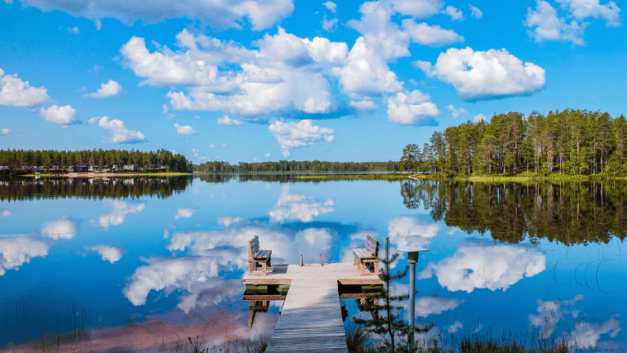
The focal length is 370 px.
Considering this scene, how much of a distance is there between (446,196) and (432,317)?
4054cm

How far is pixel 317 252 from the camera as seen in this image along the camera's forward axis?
2019cm

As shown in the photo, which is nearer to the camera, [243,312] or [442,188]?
[243,312]

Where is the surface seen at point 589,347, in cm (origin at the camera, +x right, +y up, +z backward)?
(679, -422, -913)

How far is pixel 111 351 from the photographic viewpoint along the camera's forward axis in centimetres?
962

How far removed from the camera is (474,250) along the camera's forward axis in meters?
19.4

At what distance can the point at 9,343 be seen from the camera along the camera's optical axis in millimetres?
10094

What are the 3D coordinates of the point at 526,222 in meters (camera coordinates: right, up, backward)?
(15.72, -3.40, -27.28)

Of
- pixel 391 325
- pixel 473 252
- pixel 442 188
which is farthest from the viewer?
pixel 442 188

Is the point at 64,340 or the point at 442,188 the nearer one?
the point at 64,340

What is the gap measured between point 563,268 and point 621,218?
1691 cm

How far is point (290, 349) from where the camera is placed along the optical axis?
27.3 ft

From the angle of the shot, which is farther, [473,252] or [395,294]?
[473,252]

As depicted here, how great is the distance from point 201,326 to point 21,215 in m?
35.3

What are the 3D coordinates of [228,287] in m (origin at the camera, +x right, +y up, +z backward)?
(-3.39, -4.40, -14.74)

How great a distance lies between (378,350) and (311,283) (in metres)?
5.29

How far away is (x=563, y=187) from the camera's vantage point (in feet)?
192

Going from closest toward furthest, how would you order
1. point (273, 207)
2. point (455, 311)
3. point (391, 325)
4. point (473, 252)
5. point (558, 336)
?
point (391, 325) < point (558, 336) < point (455, 311) < point (473, 252) < point (273, 207)

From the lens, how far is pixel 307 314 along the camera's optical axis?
1062cm

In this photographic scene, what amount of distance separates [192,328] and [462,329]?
788 centimetres

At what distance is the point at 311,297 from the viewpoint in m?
12.2

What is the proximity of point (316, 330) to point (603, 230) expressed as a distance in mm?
23518

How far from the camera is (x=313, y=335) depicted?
9.07 m
